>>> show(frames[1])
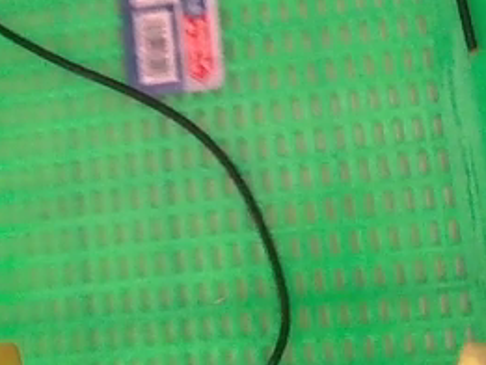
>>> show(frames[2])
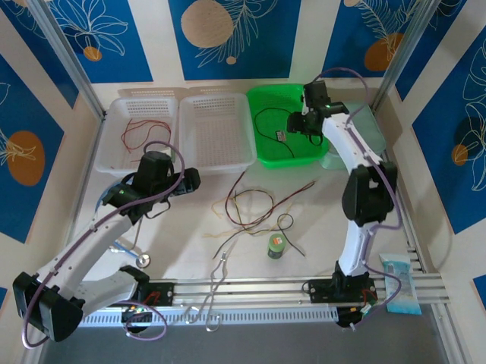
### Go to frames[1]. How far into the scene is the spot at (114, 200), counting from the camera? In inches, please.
Approx. 10.1 in.

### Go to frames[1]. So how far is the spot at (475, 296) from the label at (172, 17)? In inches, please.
Approx. 5.5 in.

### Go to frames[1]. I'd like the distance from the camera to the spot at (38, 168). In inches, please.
Approx. 10.3 in.

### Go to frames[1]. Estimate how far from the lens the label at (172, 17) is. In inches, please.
Approx. 10.1 in.

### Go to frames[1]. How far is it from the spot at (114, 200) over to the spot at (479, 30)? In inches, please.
Approx. 5.4 in.

